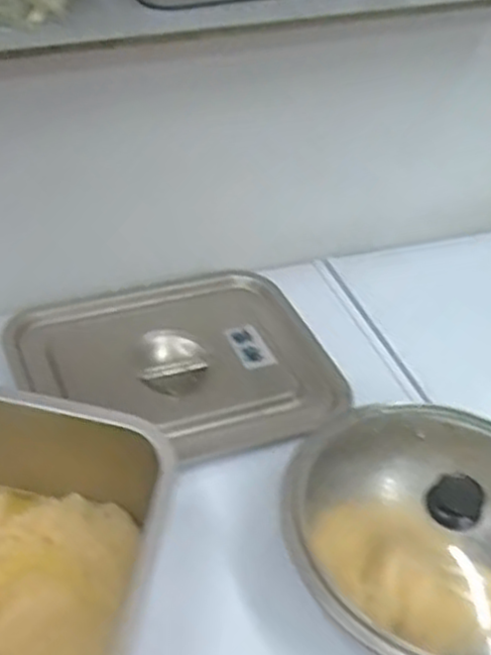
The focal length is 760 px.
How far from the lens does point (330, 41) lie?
91.9cm

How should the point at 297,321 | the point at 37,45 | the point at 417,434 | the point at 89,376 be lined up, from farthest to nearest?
1. the point at 297,321
2. the point at 89,376
3. the point at 417,434
4. the point at 37,45

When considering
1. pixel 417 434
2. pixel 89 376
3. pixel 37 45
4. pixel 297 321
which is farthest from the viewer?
pixel 297 321

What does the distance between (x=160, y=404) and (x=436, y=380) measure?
1.155ft

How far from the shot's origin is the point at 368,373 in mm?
908

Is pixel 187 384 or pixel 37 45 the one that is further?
pixel 187 384

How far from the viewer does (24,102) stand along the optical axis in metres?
0.762

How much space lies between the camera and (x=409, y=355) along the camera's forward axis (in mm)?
976

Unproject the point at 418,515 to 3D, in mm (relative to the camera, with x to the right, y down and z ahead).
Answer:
(142, 159, 669)

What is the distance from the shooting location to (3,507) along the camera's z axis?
65.2 centimetres

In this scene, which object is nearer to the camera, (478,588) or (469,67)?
(478,588)

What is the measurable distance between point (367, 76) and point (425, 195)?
215mm

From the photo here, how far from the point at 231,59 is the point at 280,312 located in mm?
299

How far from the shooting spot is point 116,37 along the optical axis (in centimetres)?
65.7

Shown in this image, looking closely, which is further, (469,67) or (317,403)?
(469,67)

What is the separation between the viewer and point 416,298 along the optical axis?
1.070 metres

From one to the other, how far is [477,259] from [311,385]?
42.2 cm

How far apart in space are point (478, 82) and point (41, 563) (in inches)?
31.50

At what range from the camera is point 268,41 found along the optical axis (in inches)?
34.39

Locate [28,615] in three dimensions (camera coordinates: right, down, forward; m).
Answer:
(-0.175, 0.232, 0.589)

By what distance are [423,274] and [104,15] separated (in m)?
0.607

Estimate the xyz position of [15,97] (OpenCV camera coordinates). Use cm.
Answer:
(-23.5, -23.4, 74.7)

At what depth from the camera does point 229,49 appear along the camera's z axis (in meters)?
0.861
